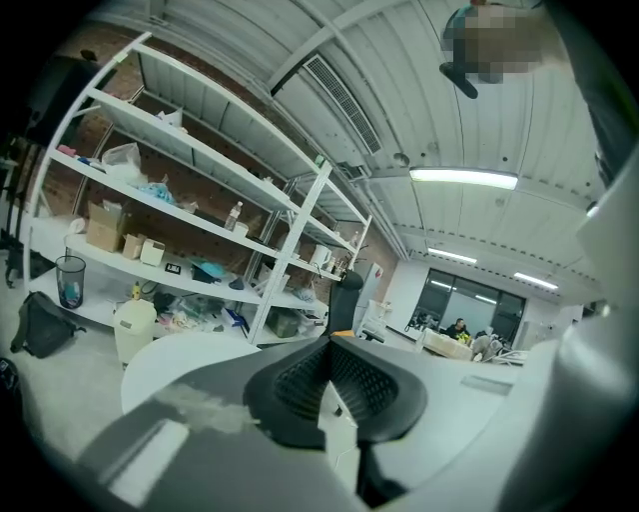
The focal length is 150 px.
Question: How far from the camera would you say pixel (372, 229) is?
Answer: 129.6in or so.

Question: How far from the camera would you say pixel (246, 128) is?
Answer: 36.8in or so.

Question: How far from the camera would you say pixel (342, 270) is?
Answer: 78.8in or so.

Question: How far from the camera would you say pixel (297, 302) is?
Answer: 60.2in or so.

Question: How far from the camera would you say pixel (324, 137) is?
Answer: 61.4in or so.

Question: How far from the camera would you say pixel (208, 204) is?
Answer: 47.7in or so.

